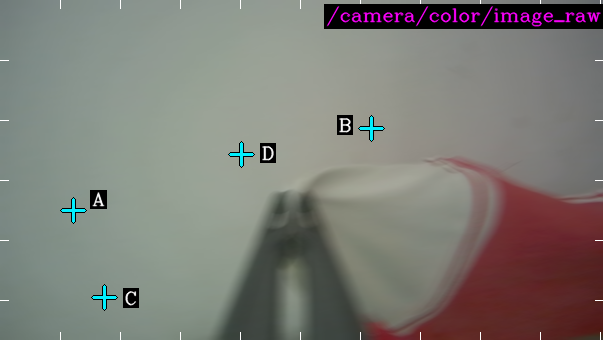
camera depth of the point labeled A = 284 millimetres
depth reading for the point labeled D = 261 millimetres
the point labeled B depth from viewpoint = 252 millimetres
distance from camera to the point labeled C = 339 millimetres
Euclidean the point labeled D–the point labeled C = 325 millimetres
